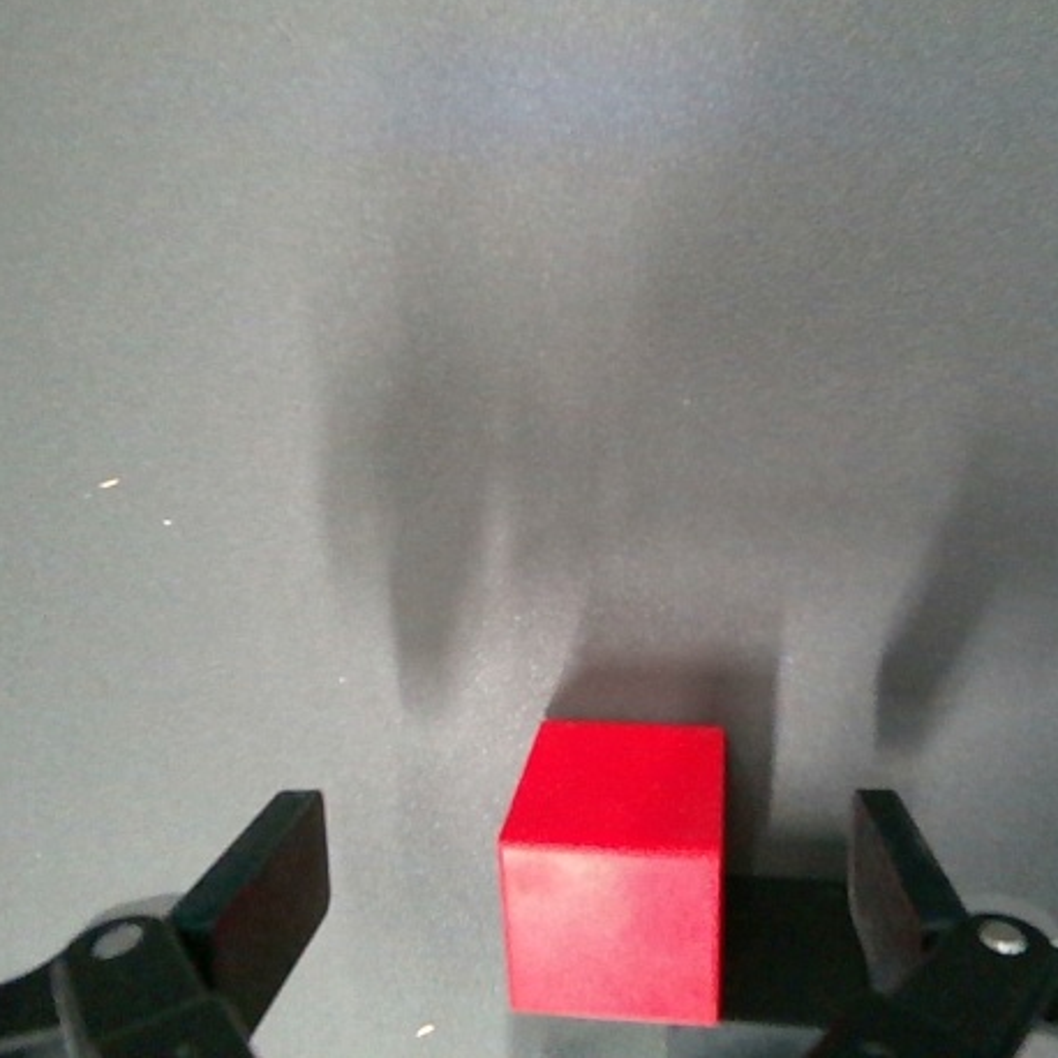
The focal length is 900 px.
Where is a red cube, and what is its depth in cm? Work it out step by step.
Position in the image: (613, 872)
Endpoints: (499, 868), (723, 875)
Span in the image = sqrt((723 - 499)^2 + (875 - 868)^2) = 224 px
Physical span ≈ 3.3 cm
Depth = focal length * physical span / span in the image = 900 * 3.3 / 224 = 13.3 cm
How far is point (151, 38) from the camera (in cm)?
13.5
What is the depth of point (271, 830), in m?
0.134
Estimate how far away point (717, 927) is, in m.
0.132
